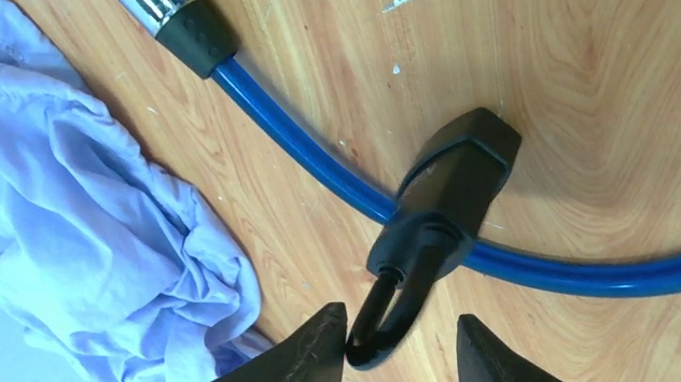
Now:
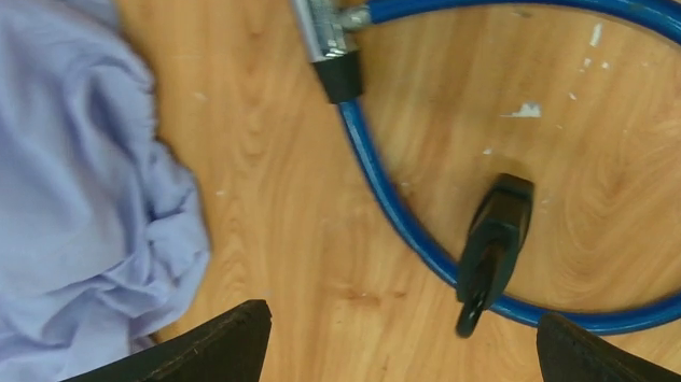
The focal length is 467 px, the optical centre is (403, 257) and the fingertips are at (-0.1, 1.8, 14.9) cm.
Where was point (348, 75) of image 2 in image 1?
[205, 36]
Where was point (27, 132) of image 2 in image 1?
[34, 194]
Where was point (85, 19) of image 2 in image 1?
[31, 74]
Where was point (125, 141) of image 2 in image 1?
[129, 173]
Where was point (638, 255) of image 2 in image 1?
[678, 159]
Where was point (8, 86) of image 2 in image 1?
out of view
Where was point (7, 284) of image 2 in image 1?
[82, 322]
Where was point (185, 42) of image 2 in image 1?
[112, 61]
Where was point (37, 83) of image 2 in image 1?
[23, 147]
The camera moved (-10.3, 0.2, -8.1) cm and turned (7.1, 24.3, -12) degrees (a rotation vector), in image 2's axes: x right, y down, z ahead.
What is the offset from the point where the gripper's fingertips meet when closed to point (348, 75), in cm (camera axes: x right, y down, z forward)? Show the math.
Match in image 1: (205, 36)
Lens distortion: small
Corrected for the turn = (205, 36) rotated by (-7.1, -24.3, 12) degrees = (-7, -19)
Parallax in x = -7 - 348 = -355 px
Pixels from centre = -7 - 403 = -410 px
Depth = (focal length * move right - pixels from centre * move ahead) / parallax = (467 * (-10.3) - (-410) * (-8.1)) / (-355) = (-4810.1 - 3321) / (-355) = -8131.1 / (-355) = 22.9 cm
Right of the camera = (x - centre x) * depth / focal length = (348 - 403) * 22.9 / 467 = -2.7 cm
Down from the camera = (y - centre y) * depth / focal length = (75 - 257) * 22.9 / 467 = -8.9 cm
From the fingertips = (right, down, depth) - fingertips = (-2.7, -8.9, 22.9) - (-0.1, 1.8, 14.9) = (-2.6, -10.7, 8.0) cm
Would the fingertips close on that exact spot? no
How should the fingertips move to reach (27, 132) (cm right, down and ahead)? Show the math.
Match in image 1: (34, 194)
Lens distortion: small
Corrected for the turn = (34, 194) rotated by (-7.1, -24.3, 12) degrees = (-433, 79)
Parallax in x = -433 - 27 = -460 px
Pixels from centre = -433 - 403 = -836 px
Depth = (focal length * move right - pixels from centre * move ahead) / parallax = (467 * (-10.3) - (-836) * (-8.1)) / (-460) = (-4810.1 - 6771.6) / (-460) = -11581.7 / (-460) = 25.2 cm
Right of the camera: about -20.6 cm
Down from the camera: about -6.9 cm
From the fingertips = (right, down, depth) - fingertips = (-20.6, -6.9, 25.2) - (-0.1, 1.8, 14.9) = (-20.5, -8.7, 10.3) cm
Would the fingertips close on that exact spot? no
